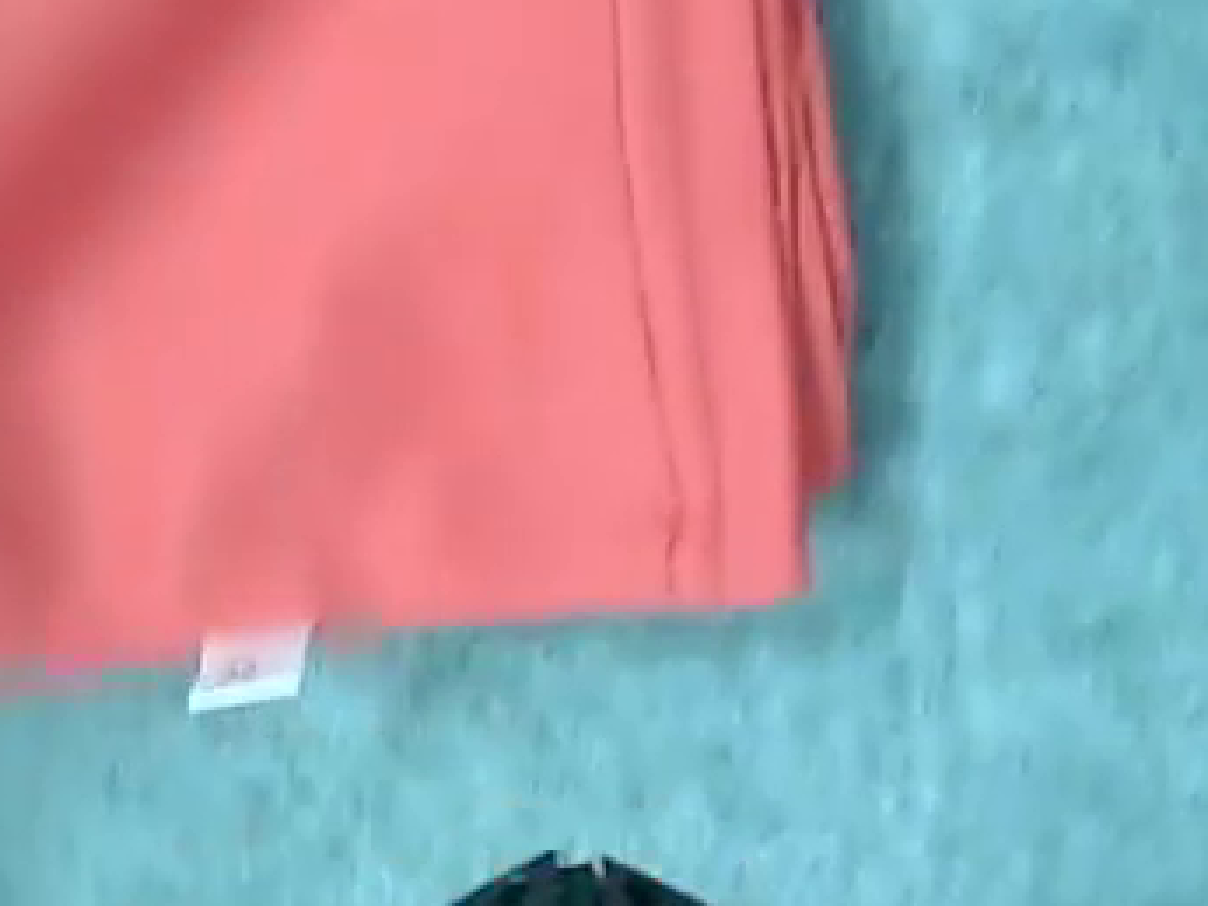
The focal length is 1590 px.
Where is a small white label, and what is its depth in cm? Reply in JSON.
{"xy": [243, 669], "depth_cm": 23.9}
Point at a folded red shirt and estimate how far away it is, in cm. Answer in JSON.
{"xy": [194, 225], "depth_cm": 21.3}
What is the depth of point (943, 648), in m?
0.235
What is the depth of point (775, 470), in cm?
21.4
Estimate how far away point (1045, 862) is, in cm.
24.3
